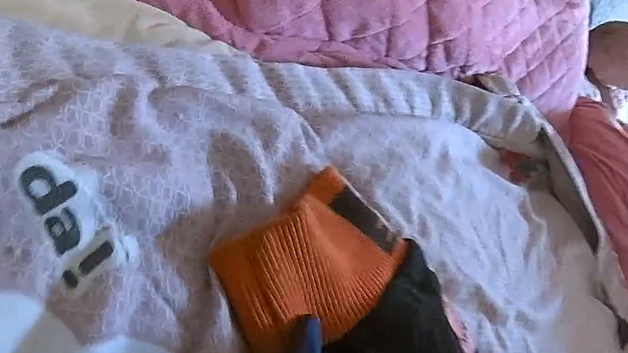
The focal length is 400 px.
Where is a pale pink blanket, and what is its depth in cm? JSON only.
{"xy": [51, 159], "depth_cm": 6.5}
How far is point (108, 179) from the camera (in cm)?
8.1
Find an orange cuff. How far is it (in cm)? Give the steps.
Position in the image: (308, 262)
Edges: (272, 219), (350, 329)
Size in pixels = sqrt((350 - 272)^2 + (329 - 219)^2) = 135 px
Physical size: about 4.5 cm
Distance from the camera = focal length * physical size / size in pixels = 400 * 4.5 / 135 = 13.3 cm
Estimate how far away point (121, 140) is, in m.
0.089
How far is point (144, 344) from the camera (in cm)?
8.1
